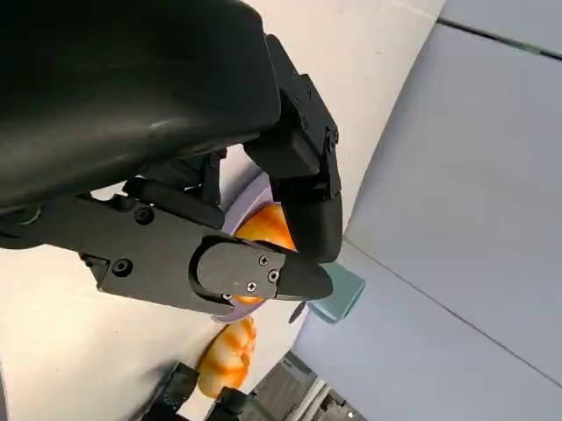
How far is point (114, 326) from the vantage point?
259 mm

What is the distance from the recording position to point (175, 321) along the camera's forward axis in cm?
33.0

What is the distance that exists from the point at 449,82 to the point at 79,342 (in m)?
0.517

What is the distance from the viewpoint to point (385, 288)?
2.095ft

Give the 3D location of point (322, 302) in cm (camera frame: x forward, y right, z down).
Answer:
(53.0, 5.7, 13.9)

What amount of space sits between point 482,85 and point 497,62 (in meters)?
0.030

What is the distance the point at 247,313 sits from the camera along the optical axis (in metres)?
0.381

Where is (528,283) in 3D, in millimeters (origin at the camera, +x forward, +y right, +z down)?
(497, 352, 105)

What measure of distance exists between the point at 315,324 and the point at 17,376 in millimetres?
624

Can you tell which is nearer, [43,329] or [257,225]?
[43,329]

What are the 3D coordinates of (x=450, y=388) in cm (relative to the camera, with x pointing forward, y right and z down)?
(62.3, 30.0, 32.3)

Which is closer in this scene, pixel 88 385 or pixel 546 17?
pixel 88 385

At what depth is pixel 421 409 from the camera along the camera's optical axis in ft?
2.214

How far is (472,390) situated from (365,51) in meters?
0.593

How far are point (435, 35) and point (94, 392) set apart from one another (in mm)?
570

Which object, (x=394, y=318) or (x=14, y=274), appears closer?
(x=14, y=274)

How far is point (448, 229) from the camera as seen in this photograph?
0.541 meters

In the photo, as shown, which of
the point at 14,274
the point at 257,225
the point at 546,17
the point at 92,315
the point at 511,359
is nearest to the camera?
the point at 14,274

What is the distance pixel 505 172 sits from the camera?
471 millimetres

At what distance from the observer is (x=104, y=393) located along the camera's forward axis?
30.1 centimetres

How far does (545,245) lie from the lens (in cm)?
46.9

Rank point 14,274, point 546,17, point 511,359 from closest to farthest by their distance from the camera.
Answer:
point 14,274 → point 546,17 → point 511,359

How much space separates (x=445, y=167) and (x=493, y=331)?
10.99 inches
